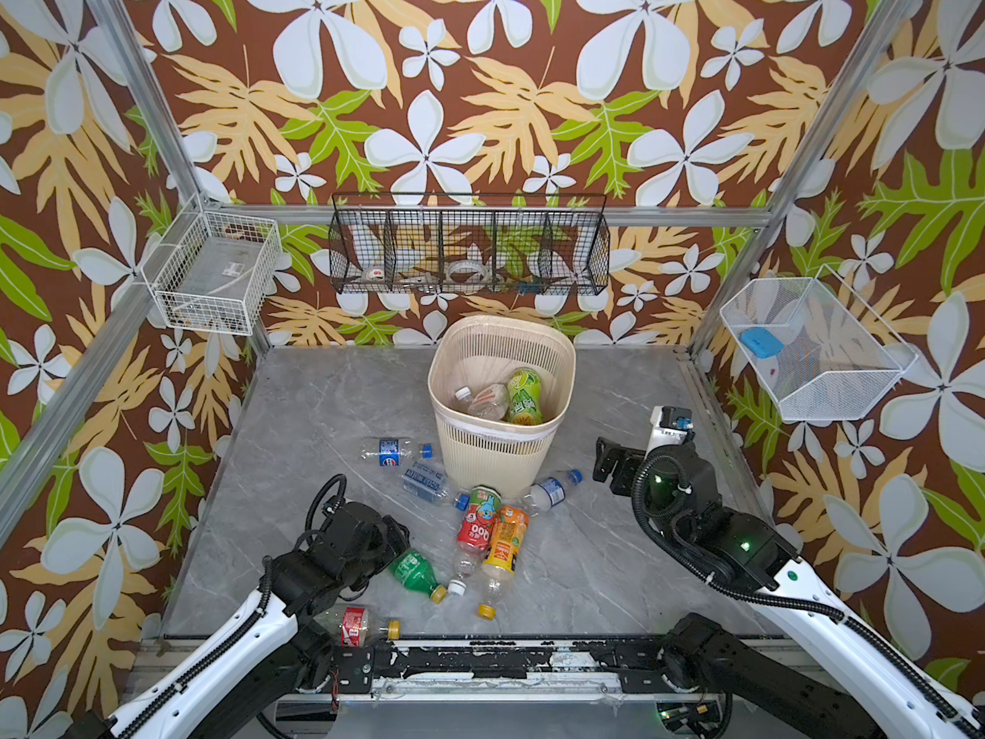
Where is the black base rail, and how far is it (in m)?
(642, 664), 0.758 m
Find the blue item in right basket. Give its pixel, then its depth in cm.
(759, 339), 87.7 cm
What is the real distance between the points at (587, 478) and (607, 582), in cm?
21.5
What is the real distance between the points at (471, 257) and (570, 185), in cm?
25.1
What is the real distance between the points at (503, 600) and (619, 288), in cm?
76.9
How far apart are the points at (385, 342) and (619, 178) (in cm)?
70.0
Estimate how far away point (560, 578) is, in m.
0.85
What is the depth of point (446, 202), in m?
0.94
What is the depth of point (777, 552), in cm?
48.6
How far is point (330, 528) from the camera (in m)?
0.62
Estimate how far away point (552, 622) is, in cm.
80.6
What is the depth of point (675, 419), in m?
0.61
